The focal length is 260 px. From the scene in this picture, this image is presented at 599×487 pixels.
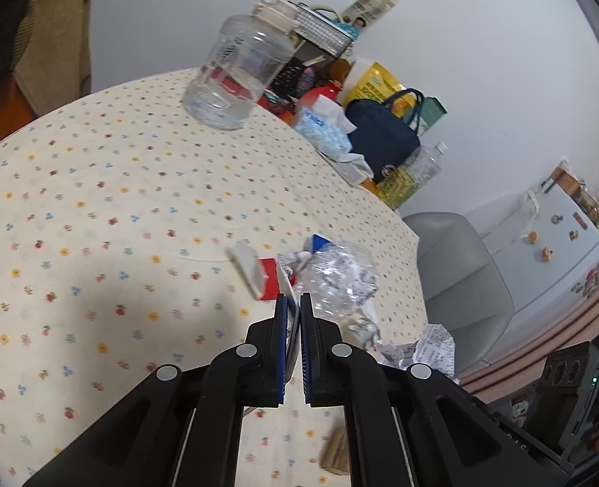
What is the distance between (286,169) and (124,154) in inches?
10.29

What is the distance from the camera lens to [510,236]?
942 millimetres

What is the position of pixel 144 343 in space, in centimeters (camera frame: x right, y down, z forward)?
(-10.7, 7.1, 14.6)

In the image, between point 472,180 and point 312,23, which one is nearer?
point 312,23

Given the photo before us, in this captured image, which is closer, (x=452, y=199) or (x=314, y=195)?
(x=314, y=195)

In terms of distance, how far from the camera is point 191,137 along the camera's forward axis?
12.11 inches

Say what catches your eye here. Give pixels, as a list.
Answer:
- thin white card (289, 332)
- crumpled clear wrapper (341, 274)

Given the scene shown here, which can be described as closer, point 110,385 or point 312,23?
point 110,385

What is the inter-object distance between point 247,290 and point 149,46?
1.20 m

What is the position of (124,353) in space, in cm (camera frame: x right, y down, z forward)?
(-11.7, 7.5, 13.2)

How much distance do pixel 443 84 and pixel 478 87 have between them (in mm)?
172

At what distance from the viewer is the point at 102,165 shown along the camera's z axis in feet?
0.63

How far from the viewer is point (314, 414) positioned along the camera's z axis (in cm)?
19.3

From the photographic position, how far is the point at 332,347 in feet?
0.27

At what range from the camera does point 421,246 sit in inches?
27.53

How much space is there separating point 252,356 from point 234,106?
37.5 cm

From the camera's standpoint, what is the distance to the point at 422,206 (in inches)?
44.23

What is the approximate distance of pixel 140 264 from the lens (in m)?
0.18
